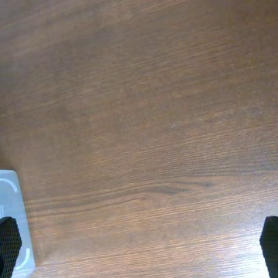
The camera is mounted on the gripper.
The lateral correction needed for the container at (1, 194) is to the left.
